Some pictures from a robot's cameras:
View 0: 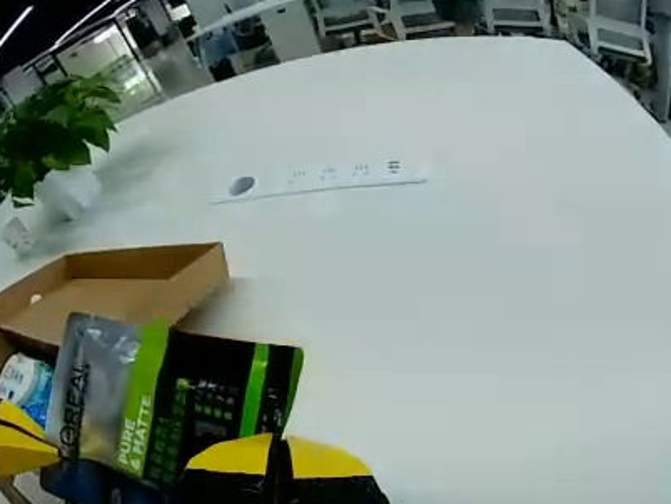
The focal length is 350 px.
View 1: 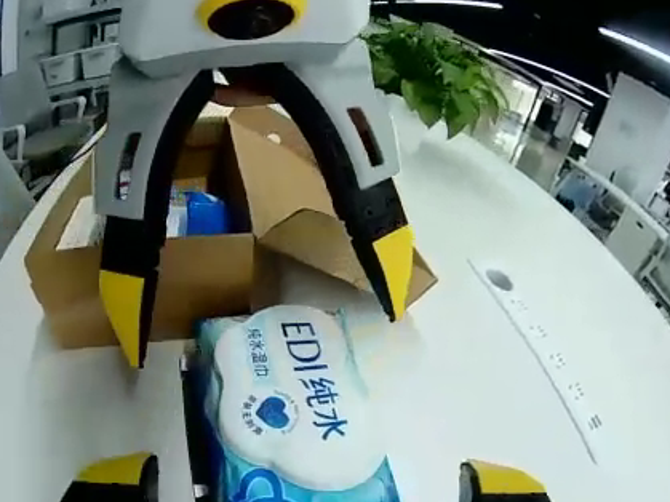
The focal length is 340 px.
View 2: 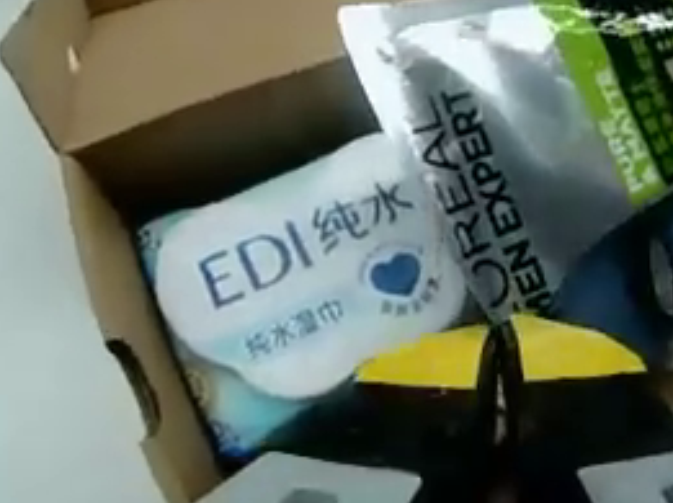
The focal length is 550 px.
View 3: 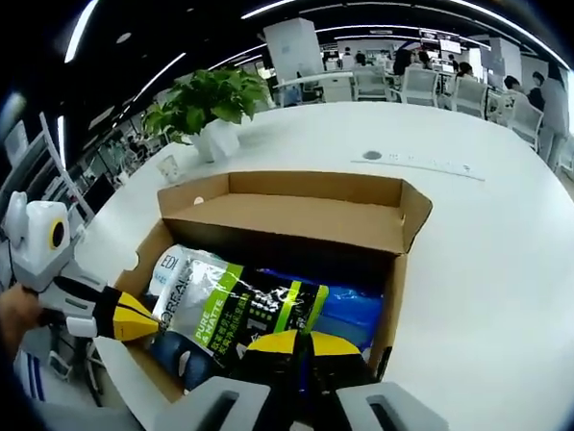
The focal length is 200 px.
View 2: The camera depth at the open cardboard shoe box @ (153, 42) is 220 mm.
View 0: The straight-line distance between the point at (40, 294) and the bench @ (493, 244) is 565 mm.
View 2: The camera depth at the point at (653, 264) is 135 mm.
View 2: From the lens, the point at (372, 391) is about 95 mm away.
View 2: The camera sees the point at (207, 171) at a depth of 195 mm.
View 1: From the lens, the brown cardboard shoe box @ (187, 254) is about 186 mm away.
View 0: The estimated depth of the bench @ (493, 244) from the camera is 310 mm.
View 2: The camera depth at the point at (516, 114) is 130 mm.
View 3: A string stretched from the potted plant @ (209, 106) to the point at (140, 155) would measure 6136 mm.
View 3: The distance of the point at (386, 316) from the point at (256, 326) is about 86 mm.
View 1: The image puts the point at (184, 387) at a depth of 194 mm.
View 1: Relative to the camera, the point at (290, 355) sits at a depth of 161 mm.
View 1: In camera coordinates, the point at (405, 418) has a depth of 214 mm.
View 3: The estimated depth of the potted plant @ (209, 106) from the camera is 470 mm.
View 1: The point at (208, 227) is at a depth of 250 mm.
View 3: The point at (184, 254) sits 197 mm from the camera.
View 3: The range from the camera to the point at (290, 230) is 165 mm.
